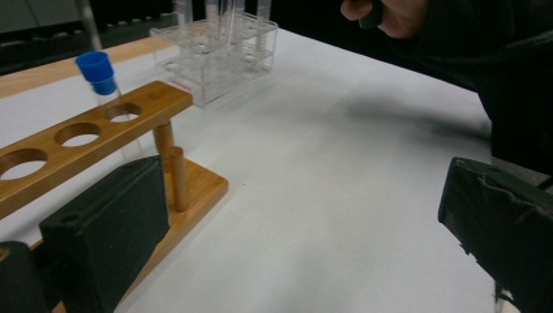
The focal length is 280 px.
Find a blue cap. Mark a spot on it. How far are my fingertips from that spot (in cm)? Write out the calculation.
Where the fingertips would meet: at (300, 175), depth ≈ 11.4 cm
Blue cap: at (93, 61), depth ≈ 15.3 cm
Forward = object depth - fingertip depth = 15.3 - 11.4 = 3.9 cm
Right of the fingertips ≈ -10.9 cm
Down from the fingertips ≈ -5.9 cm
Straight-line distance = √(forward² + right² + down²) = √(3.9² + (-10.9)² + (-5.9)²) = 13.0 cm
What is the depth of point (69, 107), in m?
0.315
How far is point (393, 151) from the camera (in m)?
0.328
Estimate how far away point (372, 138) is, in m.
0.343
